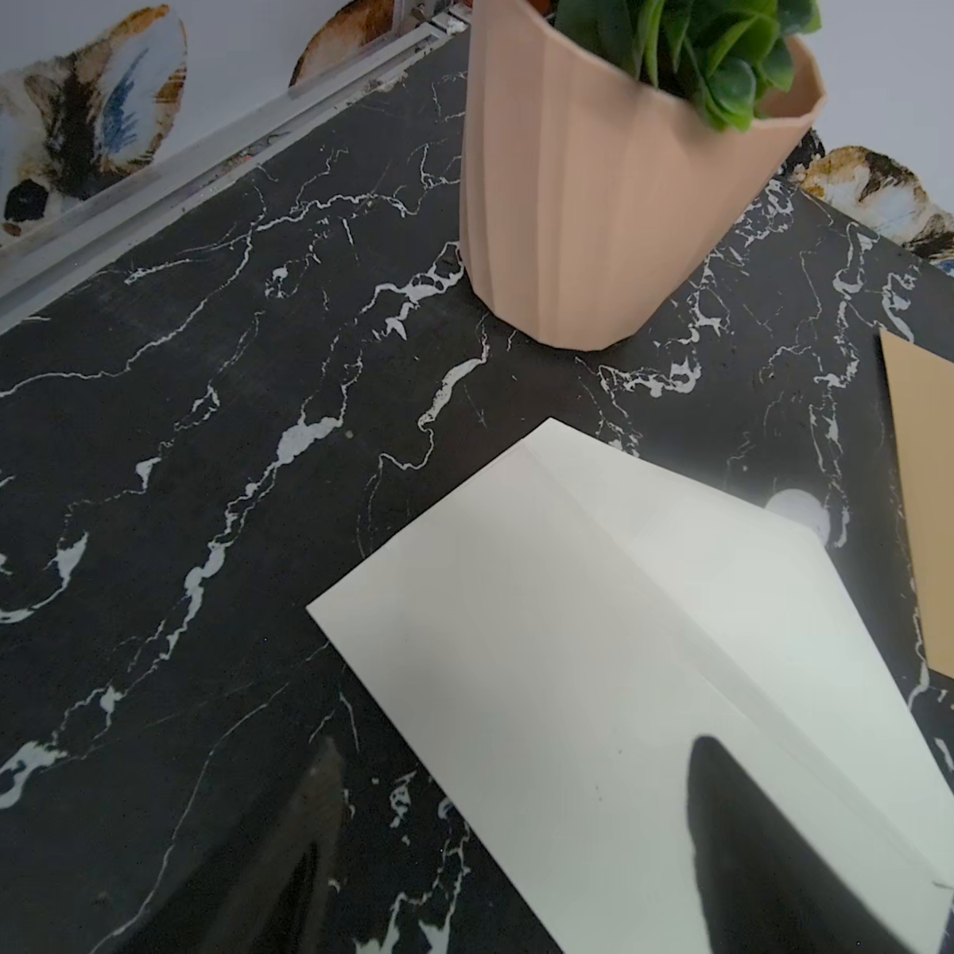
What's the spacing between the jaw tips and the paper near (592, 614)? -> Right now, the paper near (592, 614) is 109 mm from the gripper tips.
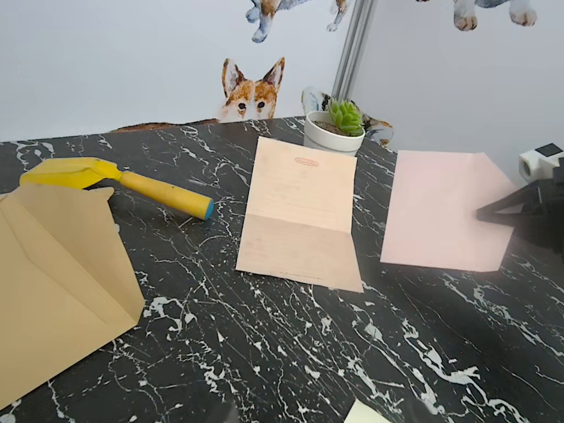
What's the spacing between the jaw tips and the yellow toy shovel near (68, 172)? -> Right now, the yellow toy shovel near (68, 172) is 406 mm from the gripper tips.
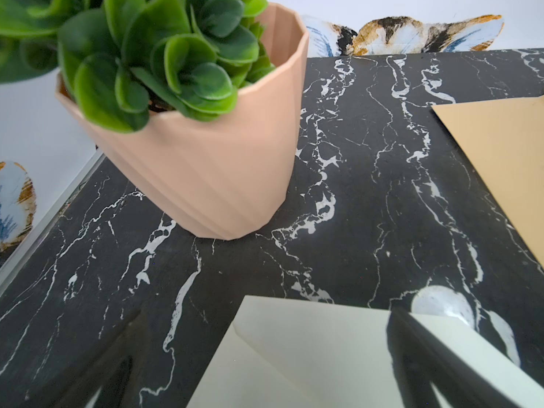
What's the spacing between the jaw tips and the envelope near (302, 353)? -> Right now, the envelope near (302, 353) is 65 mm from the gripper tips.
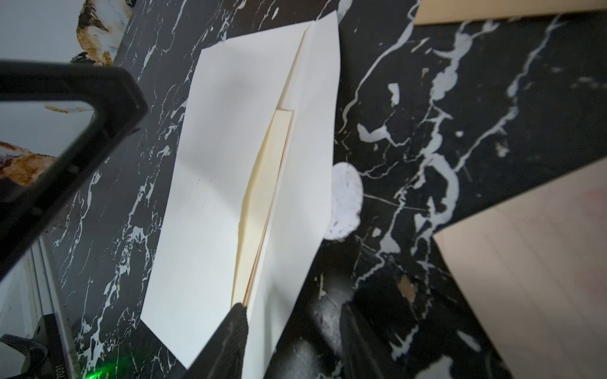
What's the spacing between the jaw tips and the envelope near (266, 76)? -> Right now, the envelope near (266, 76) is 131 mm from the gripper tips.
